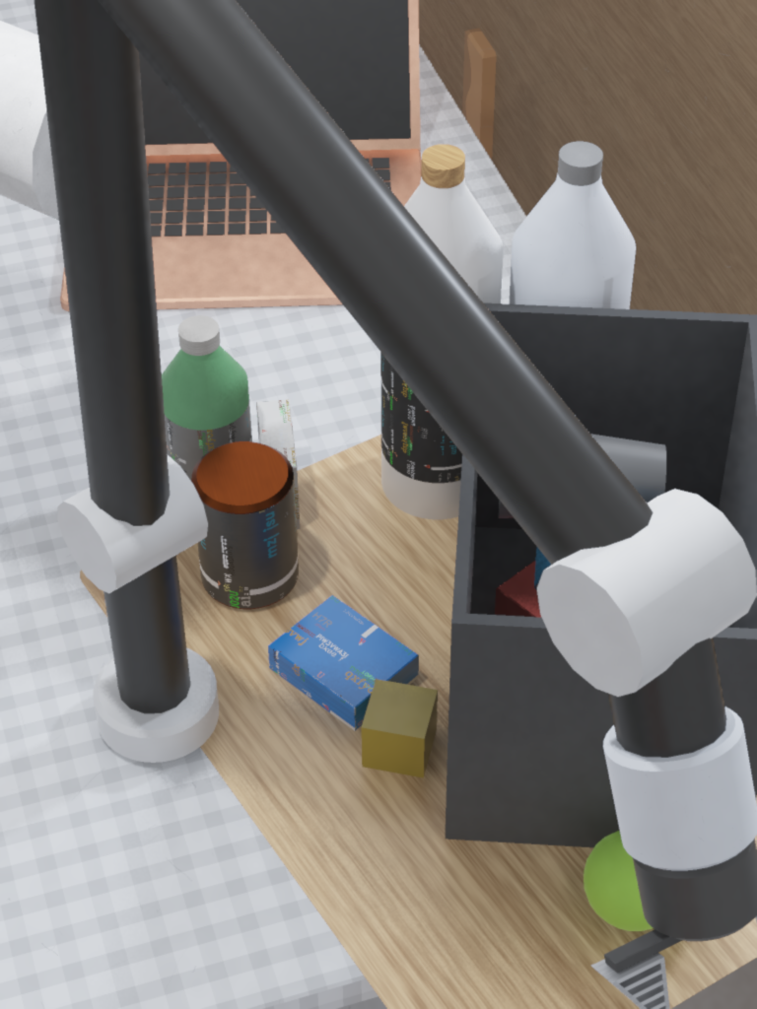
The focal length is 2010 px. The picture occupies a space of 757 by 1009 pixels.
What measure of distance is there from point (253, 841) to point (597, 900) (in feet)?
0.78

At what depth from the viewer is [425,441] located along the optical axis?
150.9cm

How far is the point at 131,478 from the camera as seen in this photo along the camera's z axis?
122.2cm

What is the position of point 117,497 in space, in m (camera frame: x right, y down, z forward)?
(-0.160, -0.005, 1.235)

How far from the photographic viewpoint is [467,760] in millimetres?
1292

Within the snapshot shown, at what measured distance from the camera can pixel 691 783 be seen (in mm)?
890

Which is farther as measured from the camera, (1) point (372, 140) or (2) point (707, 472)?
(1) point (372, 140)

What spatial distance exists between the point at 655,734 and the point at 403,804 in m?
0.51

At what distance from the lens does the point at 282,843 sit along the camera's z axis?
135.3cm

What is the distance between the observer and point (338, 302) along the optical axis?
174.8cm

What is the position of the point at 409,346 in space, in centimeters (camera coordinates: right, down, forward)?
(1.4, -7.0, 89.3)

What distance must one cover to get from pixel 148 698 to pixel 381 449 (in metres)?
0.30

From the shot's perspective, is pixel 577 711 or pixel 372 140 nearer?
pixel 577 711

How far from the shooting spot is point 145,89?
73.79 inches

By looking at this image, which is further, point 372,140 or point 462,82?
point 462,82

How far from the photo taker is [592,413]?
146.4 cm

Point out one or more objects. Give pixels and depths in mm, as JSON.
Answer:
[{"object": "can", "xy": [247, 524], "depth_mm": 1433}, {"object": "box", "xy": [340, 659], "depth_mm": 1432}]

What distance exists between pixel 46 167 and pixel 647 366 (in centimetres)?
47.7
